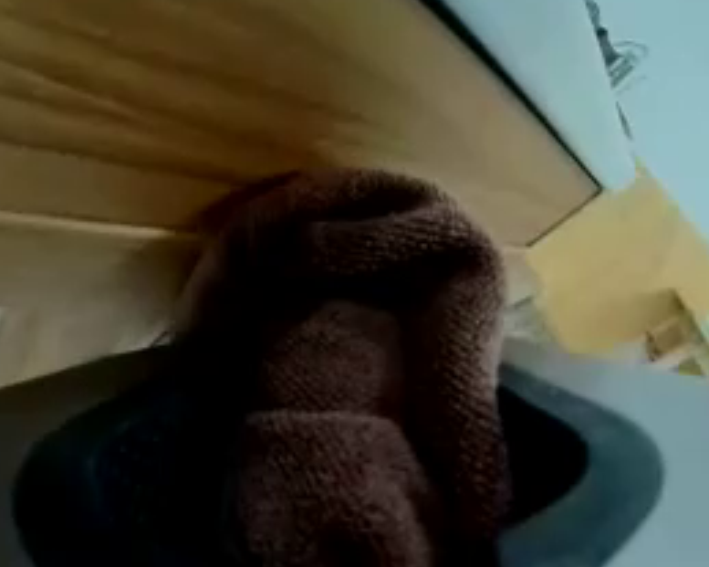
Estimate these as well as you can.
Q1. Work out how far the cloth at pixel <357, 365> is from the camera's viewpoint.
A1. roughly 9.7 cm

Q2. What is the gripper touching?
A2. A dark reddish-brown cloth.

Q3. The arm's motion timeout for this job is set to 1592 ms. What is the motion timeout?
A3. The motion timeout is 1592 ms.

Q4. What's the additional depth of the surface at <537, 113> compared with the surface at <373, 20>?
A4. roughly 5.4 cm

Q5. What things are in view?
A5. A dark brownish-red fabric, dark gripper parts, a wooden surface and a pale wall-like area are in view.

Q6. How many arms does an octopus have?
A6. An octopus has eight arms.

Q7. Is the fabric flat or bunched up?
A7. It is bunched up and folded over.

